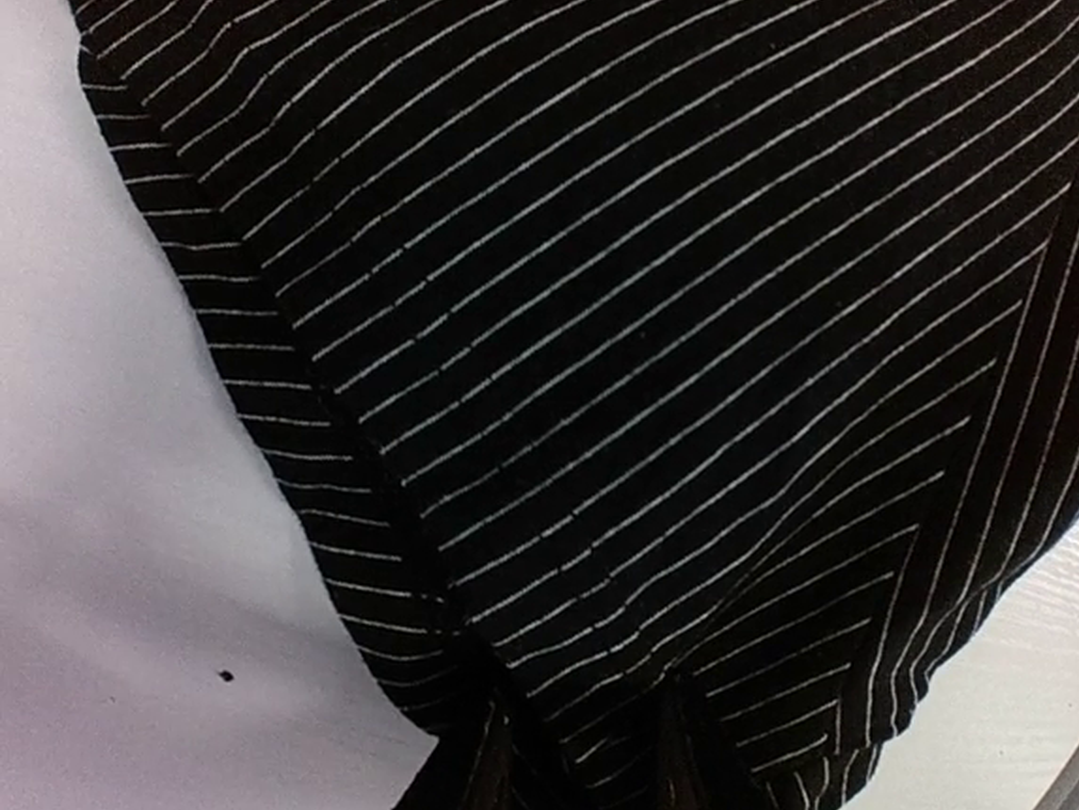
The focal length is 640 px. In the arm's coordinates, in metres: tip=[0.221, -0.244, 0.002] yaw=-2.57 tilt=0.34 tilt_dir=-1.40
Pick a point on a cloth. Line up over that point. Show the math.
Cloth: pixel (660, 313)
Where the gripper would land: (583, 708)
Offset right in the picture: about 0.009 m
Offset up in the picture: about 0.062 m
Picture right, in the arm's axes = (cos(yaw), sin(yaw)) = (cos(-2.57), sin(-2.57)) = (-0.841, -0.541)
Picture up, in the arm's axes = (-sin(yaw), cos(yaw)) = (0.541, -0.841)
Move = offset right * picture right + offset up * picture up = 0.009 * (-0.841, -0.541) + 0.062 * (0.541, -0.841) = (0.026, -0.057) m
Target = tip + move = (0.221, -0.244) + (0.026, -0.057) = (0.247, -0.301) m
Length of the move = sqrt(0.026^2 + (-0.057)^2) = 0.063 m
Lined up already (within 0.02 m)? 0.063 >= 0.02, so no
